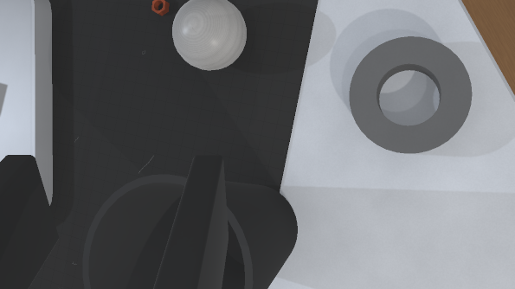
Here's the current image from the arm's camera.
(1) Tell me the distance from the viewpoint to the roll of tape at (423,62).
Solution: 23.1 cm
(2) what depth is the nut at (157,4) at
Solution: 29.8 cm
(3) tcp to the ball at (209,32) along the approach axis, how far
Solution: 15.9 cm
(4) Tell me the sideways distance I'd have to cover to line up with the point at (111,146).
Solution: Left by 7.9 cm
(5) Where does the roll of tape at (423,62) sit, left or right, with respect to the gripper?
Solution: Right
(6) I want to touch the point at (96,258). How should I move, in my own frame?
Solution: Left by 4.1 cm, down by 7.5 cm, forward by 5.8 cm
